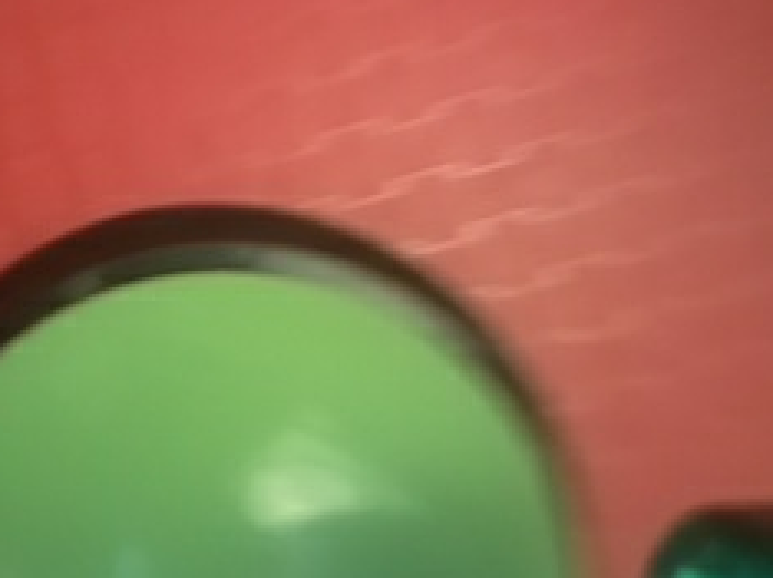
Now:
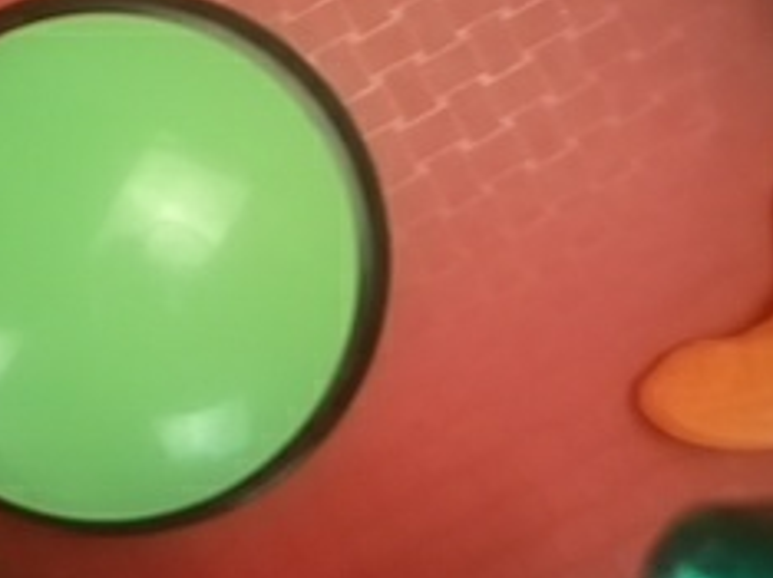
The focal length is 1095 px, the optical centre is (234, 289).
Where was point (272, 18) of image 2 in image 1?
[460, 290]
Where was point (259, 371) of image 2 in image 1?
out of view
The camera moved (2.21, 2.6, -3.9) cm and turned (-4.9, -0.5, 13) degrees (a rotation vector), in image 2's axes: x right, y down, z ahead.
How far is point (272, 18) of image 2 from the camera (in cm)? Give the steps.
Match in image 1: (460, 290)
Lens distortion: small
Without the rotation = (460, 290) rotated by (4.9, 0.5, -13) degrees = (455, 144)
Disparity in x = 455 - 272 = 183 px
Pixels from centre = 455 - 234 = 221 px
Depth = (focal length * move right - pixels from centre * move ahead) / disparity = (1095 * 2.21 - 221 * (-3.9)) / 183 = (2419.95 - (-861.9)) / 183 = 3281.85 / 183 = 17.9 cm
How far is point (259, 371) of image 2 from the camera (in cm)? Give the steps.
Match in image 1: out of view, so can't triangulate
Depth by eye ≈ 15.0 cm
